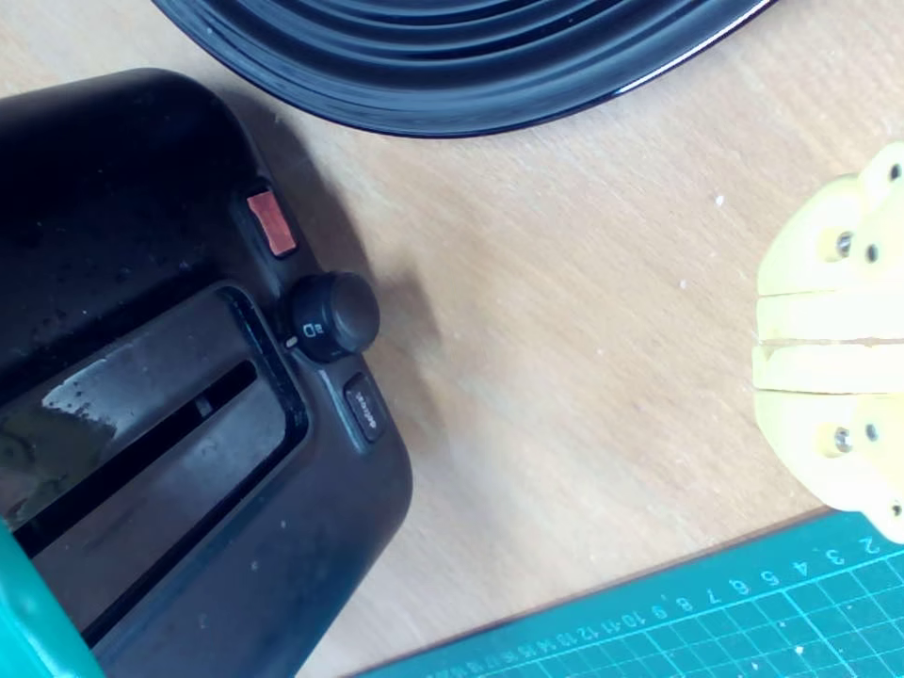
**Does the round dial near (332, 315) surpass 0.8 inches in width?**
Yes

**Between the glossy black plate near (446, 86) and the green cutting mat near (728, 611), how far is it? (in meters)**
I'd say 0.305 meters.

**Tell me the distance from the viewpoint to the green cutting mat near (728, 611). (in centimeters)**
Depth: 37.1 centimeters.

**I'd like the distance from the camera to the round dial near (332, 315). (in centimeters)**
About 32.3 centimeters from the camera.

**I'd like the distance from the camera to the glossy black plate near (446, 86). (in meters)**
The depth is 0.319 meters.

